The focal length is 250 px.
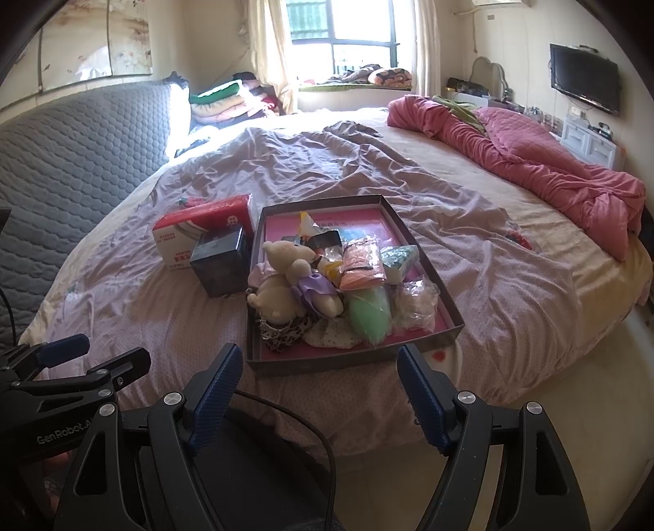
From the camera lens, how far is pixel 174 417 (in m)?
0.063

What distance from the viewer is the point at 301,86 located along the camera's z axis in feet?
7.650

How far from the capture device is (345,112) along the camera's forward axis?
1.480 meters

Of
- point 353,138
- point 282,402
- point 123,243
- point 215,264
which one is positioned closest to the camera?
point 282,402

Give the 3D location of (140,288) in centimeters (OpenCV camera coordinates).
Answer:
(-31.1, 1.5, 35.2)

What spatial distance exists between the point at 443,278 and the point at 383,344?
0.139 meters

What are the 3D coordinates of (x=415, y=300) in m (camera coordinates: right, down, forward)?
(0.096, 0.022, 0.248)

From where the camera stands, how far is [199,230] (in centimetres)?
35.6

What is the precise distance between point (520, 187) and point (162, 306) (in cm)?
94.0

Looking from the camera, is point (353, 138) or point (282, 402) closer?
point (282, 402)

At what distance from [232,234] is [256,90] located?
2.394 meters

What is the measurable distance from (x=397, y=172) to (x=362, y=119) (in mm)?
966

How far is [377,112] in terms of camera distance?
1.510 metres

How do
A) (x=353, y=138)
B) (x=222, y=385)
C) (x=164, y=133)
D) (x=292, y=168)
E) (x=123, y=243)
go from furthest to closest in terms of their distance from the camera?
(x=164, y=133) > (x=353, y=138) > (x=292, y=168) > (x=123, y=243) > (x=222, y=385)

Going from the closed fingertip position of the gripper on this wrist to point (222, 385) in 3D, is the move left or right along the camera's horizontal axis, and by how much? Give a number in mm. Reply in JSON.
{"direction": "left", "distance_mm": 41}

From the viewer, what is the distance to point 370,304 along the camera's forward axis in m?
0.232

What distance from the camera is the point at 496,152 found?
0.621m

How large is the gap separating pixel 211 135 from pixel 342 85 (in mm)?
1913

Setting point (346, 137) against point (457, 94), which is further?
point (457, 94)

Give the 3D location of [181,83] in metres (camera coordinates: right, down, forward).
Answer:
(-1.072, -1.491, 1.252)

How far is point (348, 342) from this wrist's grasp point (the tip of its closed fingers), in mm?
123

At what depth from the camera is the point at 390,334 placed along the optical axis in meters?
0.241

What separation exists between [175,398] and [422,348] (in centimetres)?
23.3

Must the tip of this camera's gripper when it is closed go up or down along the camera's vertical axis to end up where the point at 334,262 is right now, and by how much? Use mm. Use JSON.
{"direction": "up", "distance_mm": 54}

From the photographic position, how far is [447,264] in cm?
33.4

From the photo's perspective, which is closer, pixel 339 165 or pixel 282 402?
pixel 282 402

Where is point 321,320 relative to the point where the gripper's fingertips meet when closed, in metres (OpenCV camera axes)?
(-0.002, 0.006, 0.132)
